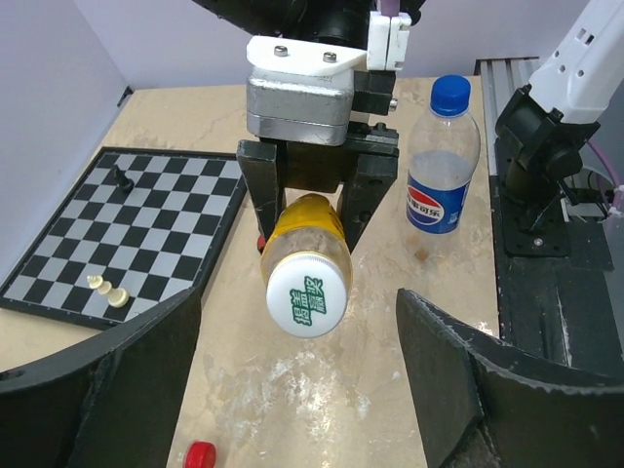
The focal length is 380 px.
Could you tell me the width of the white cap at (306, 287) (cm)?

2.9 centimetres

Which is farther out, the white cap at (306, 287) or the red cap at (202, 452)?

the red cap

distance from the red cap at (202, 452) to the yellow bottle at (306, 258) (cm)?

32.0 centimetres

